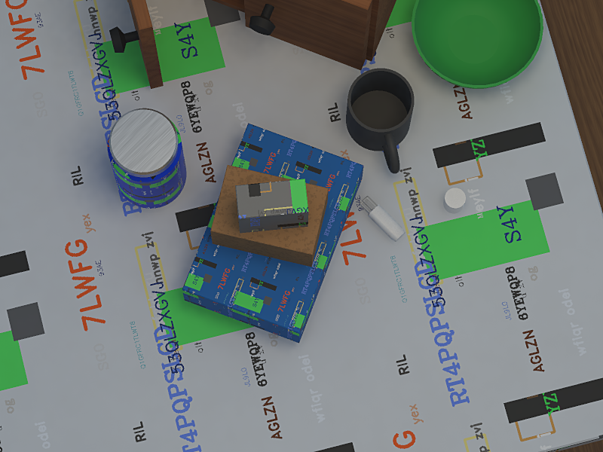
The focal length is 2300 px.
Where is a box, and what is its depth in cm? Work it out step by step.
Position in the image: (272, 206)
Edge pixels: (237, 209), (307, 202)
Span in the image = √((307 - 237)² + (209 - 202)²) = 70 px
Real span ≈ 6.9 cm
Depth = focal length × real span / span in the image = 2300 × 6.9 / 70 = 226.7 cm
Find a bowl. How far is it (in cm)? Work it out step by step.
Position in the image: (477, 39)
Edge pixels: (415, 44), (540, 44)
Span in the image = 540 - 415 = 125 px
Real span ≈ 13.2 cm
Depth = focal length × real span / span in the image = 2300 × 13.2 / 125 = 242.9 cm
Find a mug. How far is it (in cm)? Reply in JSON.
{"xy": [380, 112], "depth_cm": 246.9}
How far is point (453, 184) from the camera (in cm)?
245.6
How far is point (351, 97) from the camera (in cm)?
242.4
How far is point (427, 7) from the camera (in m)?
2.469
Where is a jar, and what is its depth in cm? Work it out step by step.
Position in the image: (147, 158)
Edge pixels: (112, 167), (182, 149)
Span in the image = √((182 - 112)² + (167 - 149)²) = 72 px
Real span ≈ 7.3 cm
Depth = focal length × real span / span in the image = 2300 × 7.3 / 72 = 233.2 cm
